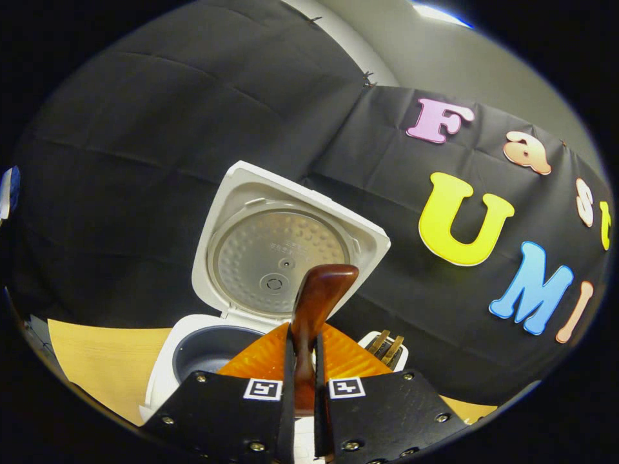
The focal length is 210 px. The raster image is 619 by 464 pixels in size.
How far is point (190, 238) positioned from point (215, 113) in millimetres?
623

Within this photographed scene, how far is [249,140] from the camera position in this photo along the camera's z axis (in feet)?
2.584

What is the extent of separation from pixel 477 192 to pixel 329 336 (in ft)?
2.548

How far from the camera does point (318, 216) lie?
0.251 meters

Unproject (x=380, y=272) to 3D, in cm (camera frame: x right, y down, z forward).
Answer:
(25.4, 16.6, 69.8)

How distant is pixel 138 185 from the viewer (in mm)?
589

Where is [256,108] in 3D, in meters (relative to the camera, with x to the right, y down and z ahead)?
(-0.225, -0.608, 0.724)

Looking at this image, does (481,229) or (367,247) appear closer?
(367,247)

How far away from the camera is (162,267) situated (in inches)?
30.22

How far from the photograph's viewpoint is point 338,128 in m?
1.017

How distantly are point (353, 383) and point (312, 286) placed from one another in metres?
0.057

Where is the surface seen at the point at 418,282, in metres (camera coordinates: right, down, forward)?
(0.372, 0.194, 0.617)

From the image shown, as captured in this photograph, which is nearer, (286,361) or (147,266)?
(286,361)

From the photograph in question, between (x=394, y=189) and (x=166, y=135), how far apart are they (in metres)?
0.928

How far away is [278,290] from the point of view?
0.955ft

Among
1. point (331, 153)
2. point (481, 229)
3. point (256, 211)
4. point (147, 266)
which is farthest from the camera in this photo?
point (331, 153)

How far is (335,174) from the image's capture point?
0.901 meters

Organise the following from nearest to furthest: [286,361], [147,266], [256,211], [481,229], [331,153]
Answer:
[286,361], [256,211], [481,229], [147,266], [331,153]

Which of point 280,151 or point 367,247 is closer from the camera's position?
point 367,247

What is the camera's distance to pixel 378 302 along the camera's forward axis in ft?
2.202

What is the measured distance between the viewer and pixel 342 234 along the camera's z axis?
10.30 inches

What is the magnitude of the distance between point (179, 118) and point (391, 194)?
2.964 feet

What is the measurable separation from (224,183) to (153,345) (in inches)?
31.47
